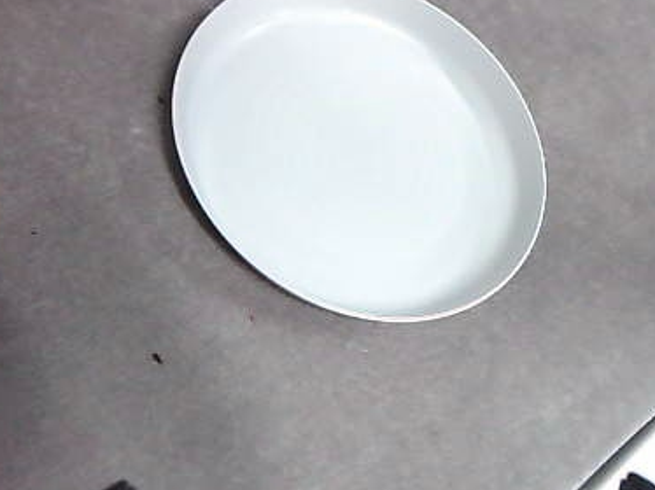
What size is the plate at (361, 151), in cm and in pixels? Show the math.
Physical size ≈ 18.9 cm
Edge pixels: (218, 7), (500, 287)
Size in the image = √((500 - 218)² + (287 - 7)²) = 397 px
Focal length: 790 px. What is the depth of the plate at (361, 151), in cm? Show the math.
Depth = focal length × physical size / size in the image = 790 × 18.9 / 397 = 37.6 cm
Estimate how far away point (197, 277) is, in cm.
34.2
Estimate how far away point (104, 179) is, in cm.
34.2
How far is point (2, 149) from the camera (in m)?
0.33
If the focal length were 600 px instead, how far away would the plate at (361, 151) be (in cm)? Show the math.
Depth = focal length × physical size / size in the image = 600 × 18.9 / 397 = 28.6 cm
